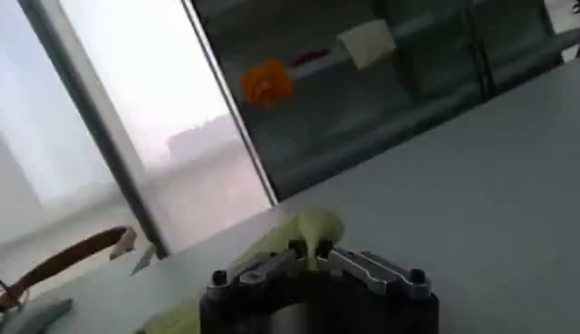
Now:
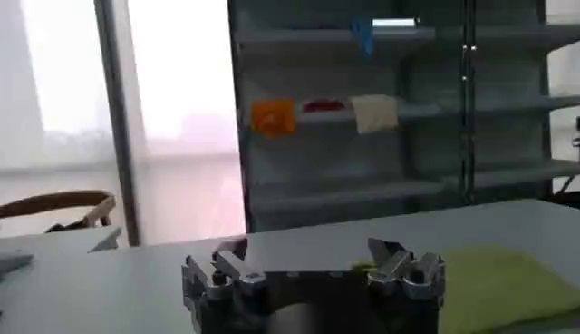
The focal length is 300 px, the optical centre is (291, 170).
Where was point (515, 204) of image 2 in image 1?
[568, 66]
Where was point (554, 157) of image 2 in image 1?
[557, 31]
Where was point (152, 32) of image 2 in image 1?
[107, 47]
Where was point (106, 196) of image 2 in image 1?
[124, 230]
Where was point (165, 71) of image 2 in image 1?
[135, 83]
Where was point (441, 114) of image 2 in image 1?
[436, 21]
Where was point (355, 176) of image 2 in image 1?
[366, 121]
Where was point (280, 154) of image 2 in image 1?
[283, 125]
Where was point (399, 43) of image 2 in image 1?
out of view
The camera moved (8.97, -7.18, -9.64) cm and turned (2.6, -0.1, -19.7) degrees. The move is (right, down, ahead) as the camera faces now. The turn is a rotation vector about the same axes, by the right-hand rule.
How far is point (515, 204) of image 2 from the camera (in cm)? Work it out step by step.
Same point in image 1: (568, 66)
Lens distortion: small
Without the rotation = (568, 66) rotated by (-2.6, 0.1, 19.7) degrees = (583, 179)
Parallax in x = 583 - 515 = 68 px
Pixels from centre = 583 - 291 = 292 px
Depth = (focal length * move right - pixels from centre * move ahead) / parallax = (300 * 8.97 - 292 * (-9.64)) / 68 = (2691 - (-2814.88)) / 68 = 5505.88 / 68 = 81.0 cm
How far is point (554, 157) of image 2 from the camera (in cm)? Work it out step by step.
Same point in image 1: (557, 31)
Lens distortion: small
Without the rotation = (557, 31) rotated by (-2.6, 0.1, 19.7) degrees = (583, 143)
Parallax in x = 583 - 554 = 29 px
Pixels from centre = 583 - 291 = 292 px
Depth = (focal length * move right - pixels from centre * move ahead) / parallax = (300 * 8.97 - 292 * (-9.64)) / 29 = (2691 - (-2814.88)) / 29 = 5505.88 / 29 = 189.9 cm
